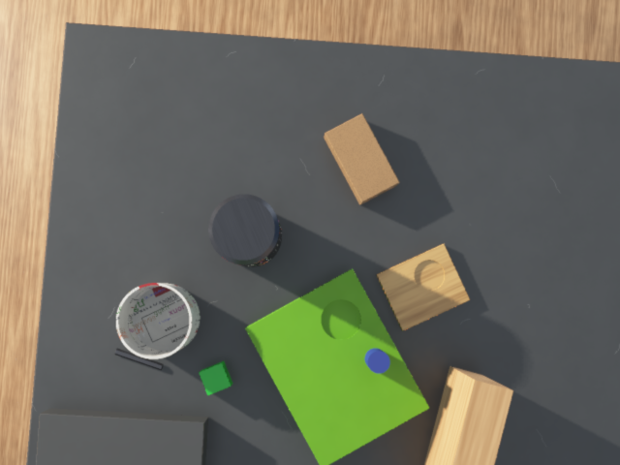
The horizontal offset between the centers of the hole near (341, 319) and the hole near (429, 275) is 10 centimeters.
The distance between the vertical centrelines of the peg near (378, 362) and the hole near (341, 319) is 5 centimeters.
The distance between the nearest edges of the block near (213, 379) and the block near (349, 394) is 4 centimeters.
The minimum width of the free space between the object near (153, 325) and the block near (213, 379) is 3 centimeters.
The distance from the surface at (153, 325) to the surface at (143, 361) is 4 centimeters.
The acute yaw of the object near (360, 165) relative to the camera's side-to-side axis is 62 deg.
